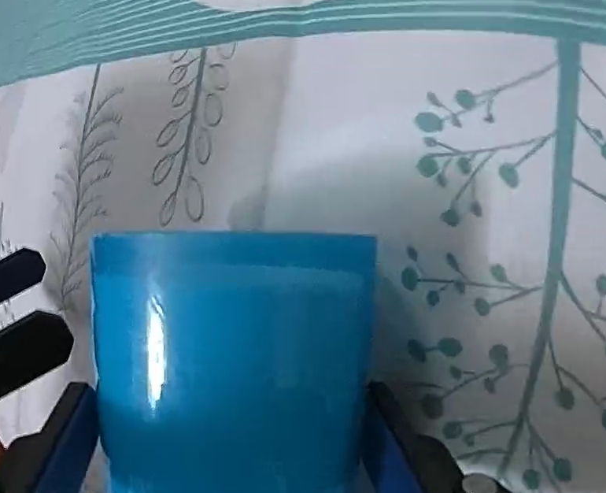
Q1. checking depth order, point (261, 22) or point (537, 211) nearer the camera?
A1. point (537, 211)

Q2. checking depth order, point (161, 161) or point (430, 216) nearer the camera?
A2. point (430, 216)

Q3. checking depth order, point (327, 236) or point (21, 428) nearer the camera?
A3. point (327, 236)

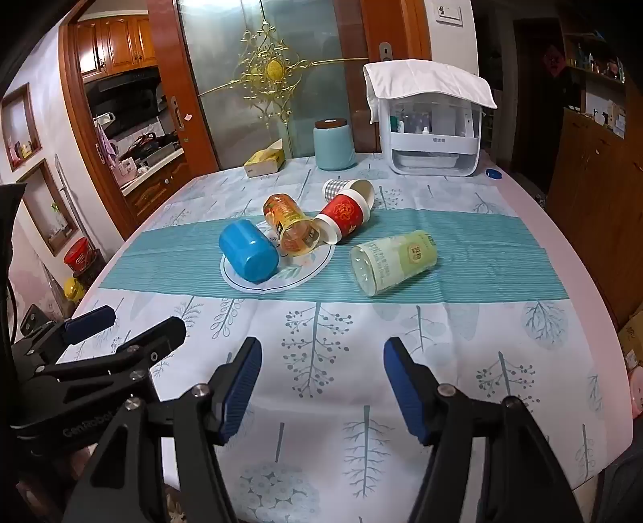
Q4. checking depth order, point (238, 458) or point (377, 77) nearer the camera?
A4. point (238, 458)

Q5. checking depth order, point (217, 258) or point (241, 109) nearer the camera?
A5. point (217, 258)

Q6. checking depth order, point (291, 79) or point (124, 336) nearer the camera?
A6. point (124, 336)

